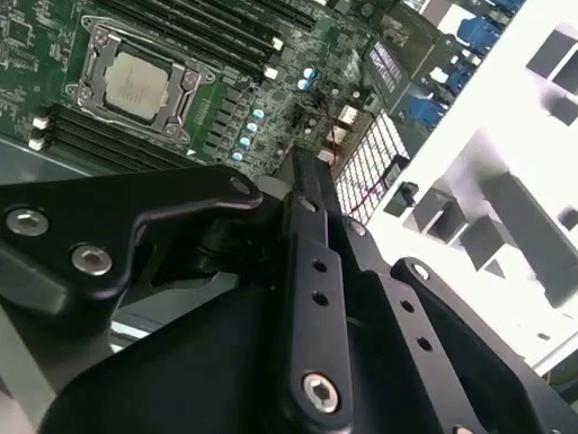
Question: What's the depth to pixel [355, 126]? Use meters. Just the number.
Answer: 0.335

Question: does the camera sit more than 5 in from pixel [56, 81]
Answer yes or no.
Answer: Yes

